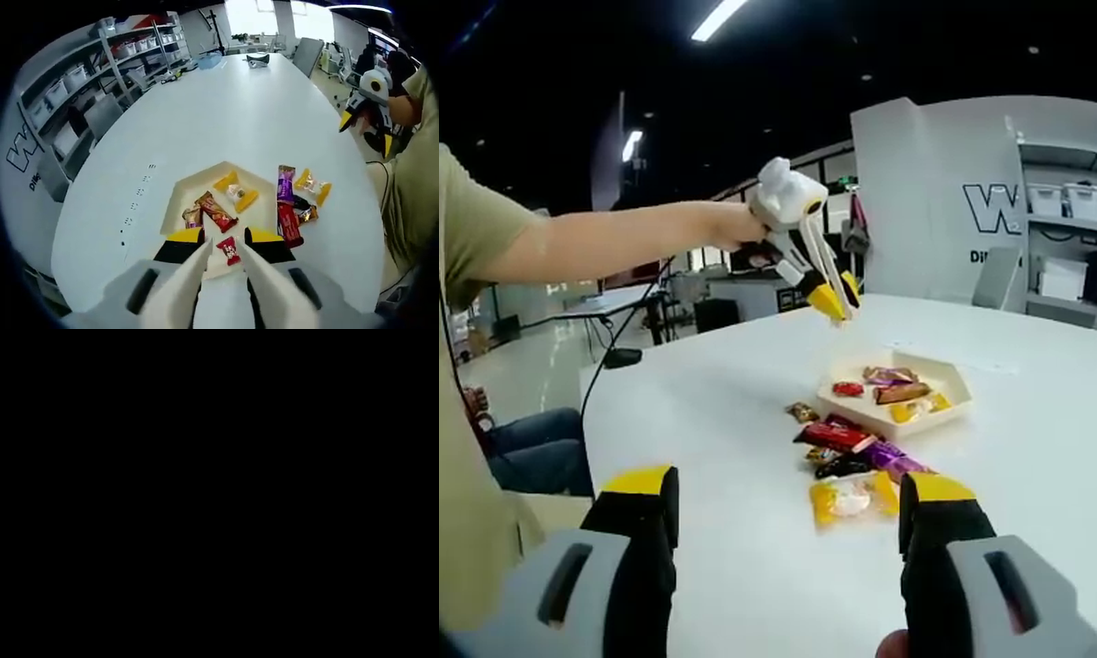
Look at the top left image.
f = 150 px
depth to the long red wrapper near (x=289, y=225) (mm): 205
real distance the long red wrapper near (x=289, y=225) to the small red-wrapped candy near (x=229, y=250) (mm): 104
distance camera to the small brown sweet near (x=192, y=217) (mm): 238
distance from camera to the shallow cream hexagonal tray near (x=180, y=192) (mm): 279
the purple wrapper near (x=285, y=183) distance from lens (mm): 251
